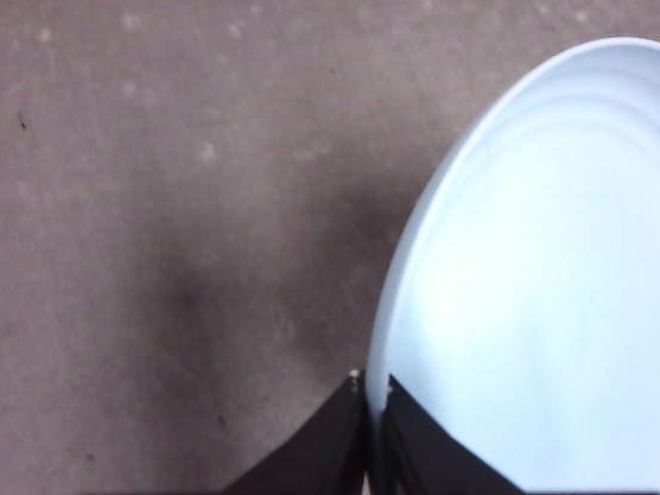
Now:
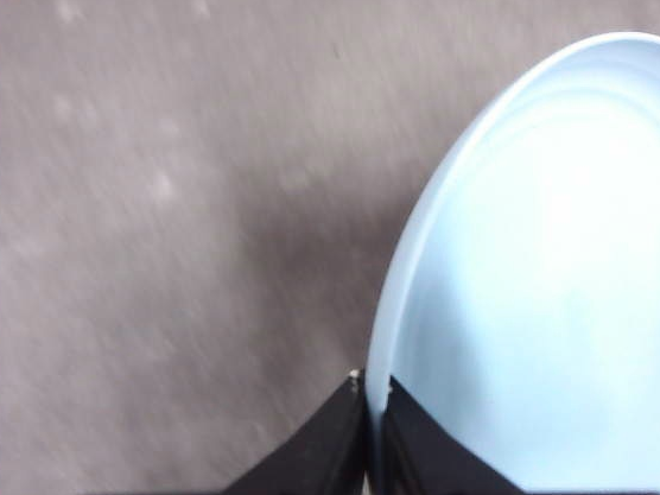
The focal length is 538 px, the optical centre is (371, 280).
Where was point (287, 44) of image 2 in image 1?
[299, 62]
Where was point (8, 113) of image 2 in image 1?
[85, 89]
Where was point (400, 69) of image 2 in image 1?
[380, 87]
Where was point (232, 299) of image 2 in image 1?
[261, 231]
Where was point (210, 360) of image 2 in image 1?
[246, 269]
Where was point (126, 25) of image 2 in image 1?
[176, 35]
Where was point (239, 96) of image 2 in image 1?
[263, 94]
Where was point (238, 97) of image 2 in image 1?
[262, 95]
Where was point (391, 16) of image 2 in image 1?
[373, 50]
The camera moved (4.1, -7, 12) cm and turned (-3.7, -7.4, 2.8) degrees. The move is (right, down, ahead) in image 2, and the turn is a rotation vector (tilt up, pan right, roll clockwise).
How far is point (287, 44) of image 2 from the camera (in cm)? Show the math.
In image 1: (299, 62)
Lens distortion: small
With the camera's turn undone = (299, 62) rotated by (3.7, 7.4, -2.8) degrees = (356, 25)
Disparity in x = 356 - 287 = 69 px
Pixels from centre = 356 - 371 = -15 px
Depth = (focal length * move right - pixels from centre * move ahead) / disparity = (538 * 4.1 - (-15) * 12) / 69 = (2205.8 - (-180)) / 69 = 2385.8 / 69 = 34.6 cm
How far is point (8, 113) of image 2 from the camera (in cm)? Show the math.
In image 1: (85, 89)
Lens distortion: small
With the camera's turn undone = (85, 89) rotated by (3.7, 7.4, -2.8) degrees = (154, 74)
Disparity in x = 154 - 8 = 146 px
Pixels from centre = 154 - 371 = -217 px
Depth = (focal length * move right - pixels from centre * move ahead) / disparity = (538 * 4.1 - (-217) * 12) / 146 = (2205.8 - (-2604)) / 146 = 4809.8 / 146 = 32.9 cm
